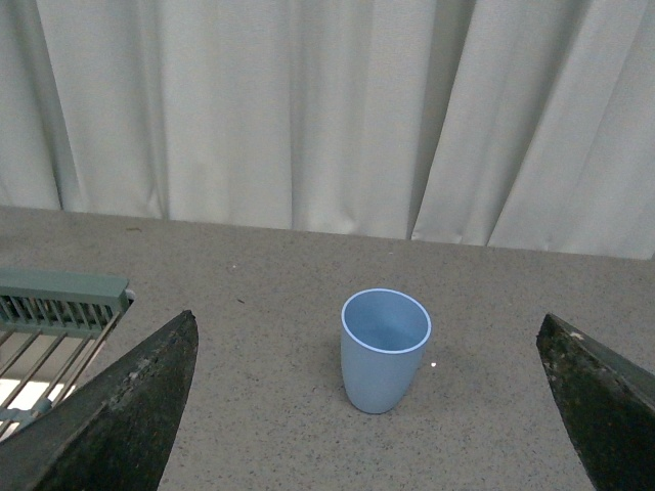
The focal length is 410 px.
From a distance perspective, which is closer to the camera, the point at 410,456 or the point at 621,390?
the point at 621,390

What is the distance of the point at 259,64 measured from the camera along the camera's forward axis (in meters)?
0.537

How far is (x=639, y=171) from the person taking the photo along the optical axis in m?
0.579

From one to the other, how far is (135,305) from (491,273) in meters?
0.496

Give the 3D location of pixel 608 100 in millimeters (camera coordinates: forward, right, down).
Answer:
(517, 360, -193)

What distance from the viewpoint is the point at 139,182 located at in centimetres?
66.5

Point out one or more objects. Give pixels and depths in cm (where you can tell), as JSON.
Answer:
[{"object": "blue cup", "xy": [384, 351]}, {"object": "grey-green slatted rack", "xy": [51, 318], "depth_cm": 53.4}]

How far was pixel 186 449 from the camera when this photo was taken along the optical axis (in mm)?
356

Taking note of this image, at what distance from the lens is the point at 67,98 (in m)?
0.571

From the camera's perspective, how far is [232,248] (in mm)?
623

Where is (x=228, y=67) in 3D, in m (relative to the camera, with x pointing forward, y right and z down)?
(0.543, -0.131, -0.247)

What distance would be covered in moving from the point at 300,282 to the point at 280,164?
0.610 feet

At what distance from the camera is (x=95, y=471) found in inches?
2.51

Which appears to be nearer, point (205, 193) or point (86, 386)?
point (86, 386)

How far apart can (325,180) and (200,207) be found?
0.217 metres

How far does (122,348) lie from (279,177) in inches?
12.76

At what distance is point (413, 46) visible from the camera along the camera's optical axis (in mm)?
504

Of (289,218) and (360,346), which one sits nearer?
(360,346)
